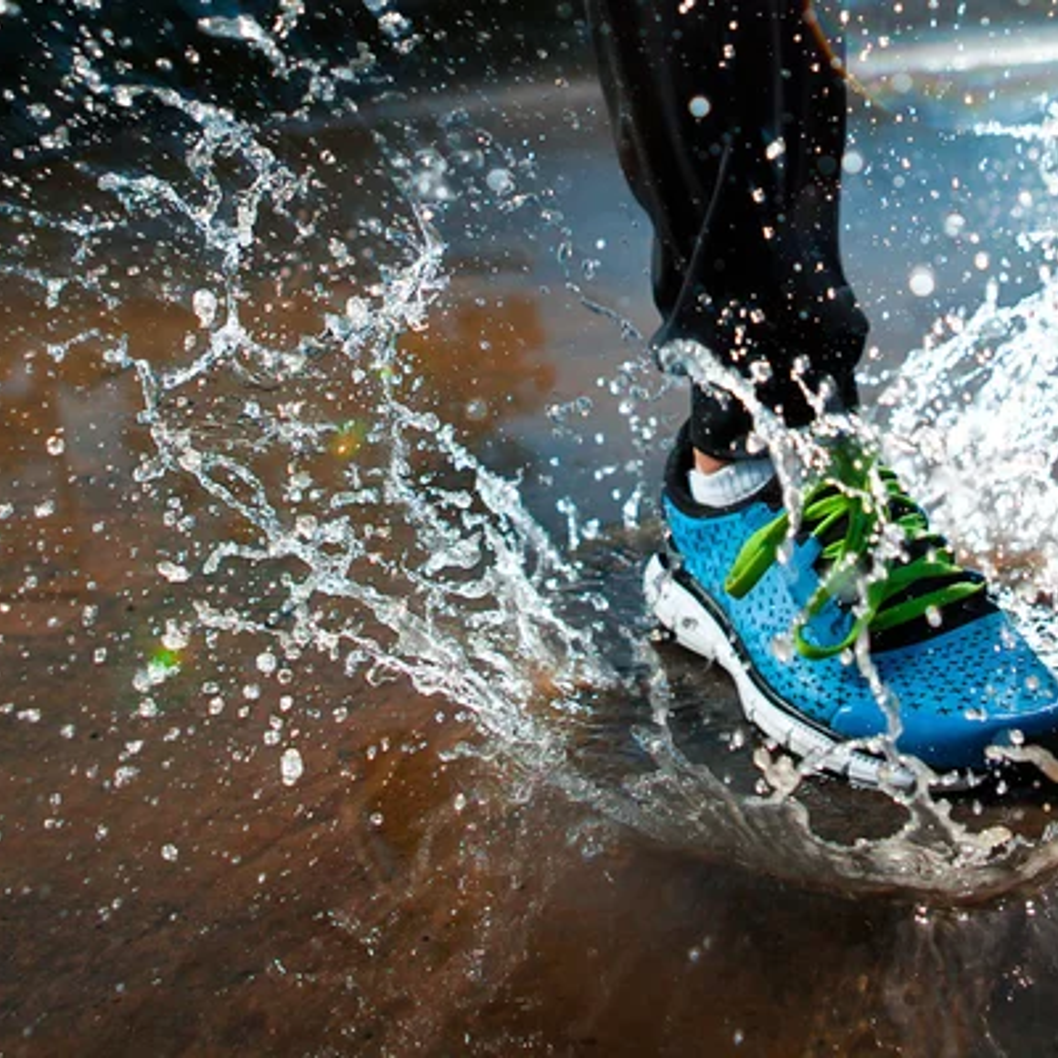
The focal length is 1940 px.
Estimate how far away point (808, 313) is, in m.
0.947
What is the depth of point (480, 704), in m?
0.981
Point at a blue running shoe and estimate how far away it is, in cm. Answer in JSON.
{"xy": [858, 612], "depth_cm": 93.6}
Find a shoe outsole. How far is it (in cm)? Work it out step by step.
Location: (786, 720)
Endpoints: (644, 588), (1035, 784)
Apparent span = √((1035 - 644)² + (784 - 588)²) = 437 px
Real span ≈ 22.4 cm
Distance = focal length × real span / apparent span = 1940 × 22.4 / 437 = 99.4 cm
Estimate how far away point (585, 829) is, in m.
0.882
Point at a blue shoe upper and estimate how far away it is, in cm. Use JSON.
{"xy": [834, 691], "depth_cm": 92.8}
